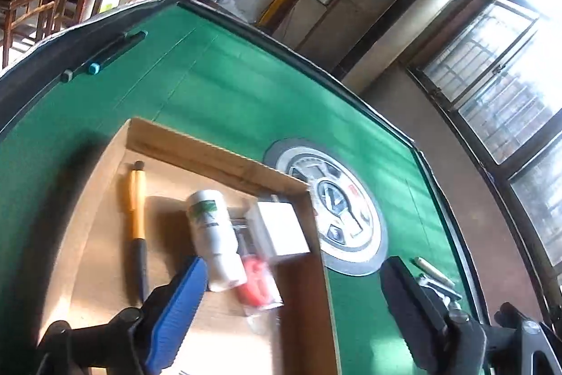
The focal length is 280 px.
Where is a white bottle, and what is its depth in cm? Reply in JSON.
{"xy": [211, 227], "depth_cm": 20.4}
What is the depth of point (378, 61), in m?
2.001
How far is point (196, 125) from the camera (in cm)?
32.0
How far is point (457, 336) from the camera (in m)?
0.062
